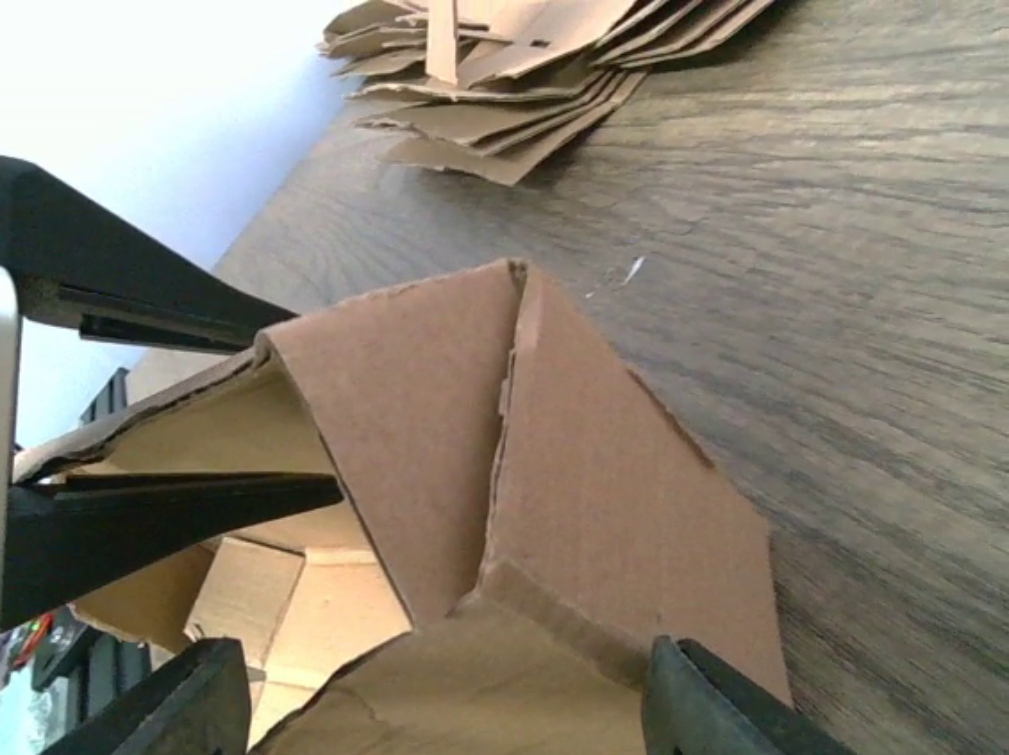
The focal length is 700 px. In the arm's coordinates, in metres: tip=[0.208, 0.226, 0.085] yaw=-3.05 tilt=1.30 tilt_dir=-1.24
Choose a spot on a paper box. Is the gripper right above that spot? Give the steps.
Paper box: at (547, 525)
Where the gripper would land: (445, 679)
Error right in the image: about 0.021 m
Error up in the image: about 0.014 m
Image right, in the arm's axes = (cos(yaw), sin(yaw)) = (cos(-3.05), sin(-3.05)) = (-0.996, -0.091)
Image up, in the arm's axes = (-sin(yaw), cos(yaw)) = (0.091, -0.996)
Move = error right * image right + error up * image up = 0.021 * (-0.996, -0.091) + 0.014 * (0.091, -0.996) = (-0.020, -0.016) m
Goal = tip + move = (0.208, 0.226) + (-0.020, -0.016) = (0.188, 0.210) m
Length of the move = sqrt((-0.020)^2 + (-0.016)^2) = 0.026 m
Lined up (within 0.02 m)? 0.026 >= 0.02, so no
